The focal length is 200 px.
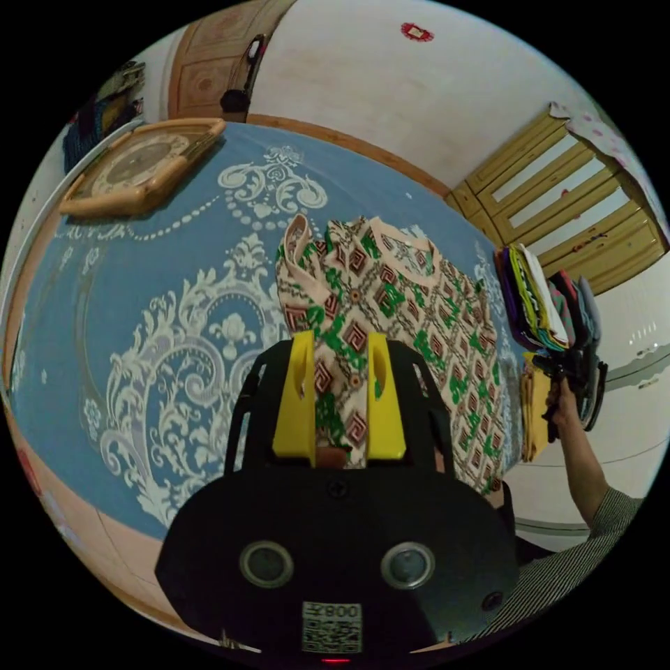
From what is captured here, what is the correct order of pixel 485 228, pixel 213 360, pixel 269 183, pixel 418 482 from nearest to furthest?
pixel 418 482, pixel 213 360, pixel 269 183, pixel 485 228

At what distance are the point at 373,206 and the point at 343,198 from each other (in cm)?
8.4

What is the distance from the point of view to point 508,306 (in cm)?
60.6

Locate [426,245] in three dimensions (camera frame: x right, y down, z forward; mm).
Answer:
(242, -259, 466)

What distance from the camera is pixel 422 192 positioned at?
0.562 meters

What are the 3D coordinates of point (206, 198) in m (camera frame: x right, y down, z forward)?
(-0.257, -0.280, 0.273)

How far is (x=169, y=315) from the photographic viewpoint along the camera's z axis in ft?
0.718

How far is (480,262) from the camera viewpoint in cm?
61.6

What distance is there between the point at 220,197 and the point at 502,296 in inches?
38.73

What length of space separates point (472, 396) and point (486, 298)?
11.85 inches

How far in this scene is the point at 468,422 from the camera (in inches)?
14.83

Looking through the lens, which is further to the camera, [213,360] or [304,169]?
[304,169]

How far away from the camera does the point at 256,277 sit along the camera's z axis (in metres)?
0.283

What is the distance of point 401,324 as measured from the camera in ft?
1.192

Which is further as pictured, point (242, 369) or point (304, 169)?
point (304, 169)

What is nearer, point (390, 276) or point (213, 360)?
point (213, 360)

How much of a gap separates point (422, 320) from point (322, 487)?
39.7 centimetres

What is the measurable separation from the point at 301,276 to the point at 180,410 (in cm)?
26.3

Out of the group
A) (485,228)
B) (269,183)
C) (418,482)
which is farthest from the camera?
(485,228)

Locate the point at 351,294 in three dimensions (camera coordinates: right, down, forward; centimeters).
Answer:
(2.4, -7.9, 33.3)

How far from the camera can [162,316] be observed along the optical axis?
21.4cm

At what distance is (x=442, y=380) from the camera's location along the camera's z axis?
371mm

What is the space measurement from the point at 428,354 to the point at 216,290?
1.301ft
